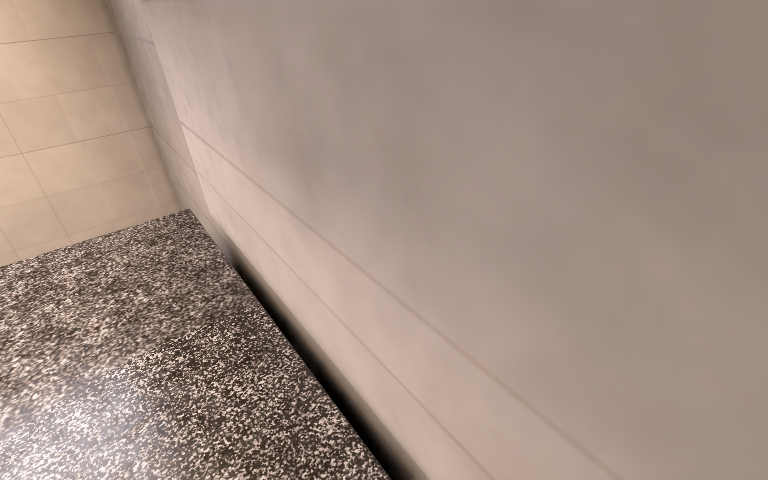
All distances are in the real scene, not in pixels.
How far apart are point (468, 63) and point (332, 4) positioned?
0.202 metres

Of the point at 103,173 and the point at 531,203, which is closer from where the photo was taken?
the point at 531,203

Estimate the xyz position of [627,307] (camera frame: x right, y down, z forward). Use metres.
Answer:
(0.166, 0.046, 0.279)

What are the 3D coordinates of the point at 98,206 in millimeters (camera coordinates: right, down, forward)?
(-1689, -198, 2422)

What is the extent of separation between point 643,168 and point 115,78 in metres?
2.694

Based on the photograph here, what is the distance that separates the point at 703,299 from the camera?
23.7 centimetres

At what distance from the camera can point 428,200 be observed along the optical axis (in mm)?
418

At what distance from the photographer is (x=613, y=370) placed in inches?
12.09

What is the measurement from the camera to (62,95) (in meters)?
2.126

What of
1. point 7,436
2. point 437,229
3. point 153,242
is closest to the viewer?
point 437,229

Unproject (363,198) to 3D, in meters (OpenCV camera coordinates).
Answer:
(-0.027, -0.054, 0.530)

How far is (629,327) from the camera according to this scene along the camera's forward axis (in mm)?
283

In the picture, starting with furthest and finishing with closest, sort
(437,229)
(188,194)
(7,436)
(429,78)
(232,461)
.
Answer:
(188,194) → (7,436) → (232,461) → (437,229) → (429,78)

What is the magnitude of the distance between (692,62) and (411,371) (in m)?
0.502

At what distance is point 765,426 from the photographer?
0.770 feet

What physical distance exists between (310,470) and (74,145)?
2363 millimetres

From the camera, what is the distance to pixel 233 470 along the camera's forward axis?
2.409 feet

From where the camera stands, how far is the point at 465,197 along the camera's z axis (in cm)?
37.1

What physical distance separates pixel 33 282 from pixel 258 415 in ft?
3.209

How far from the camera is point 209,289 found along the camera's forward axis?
1.191 metres

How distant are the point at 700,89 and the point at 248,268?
1.493 m

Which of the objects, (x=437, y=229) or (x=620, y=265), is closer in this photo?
(x=620, y=265)

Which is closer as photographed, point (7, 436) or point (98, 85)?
point (7, 436)
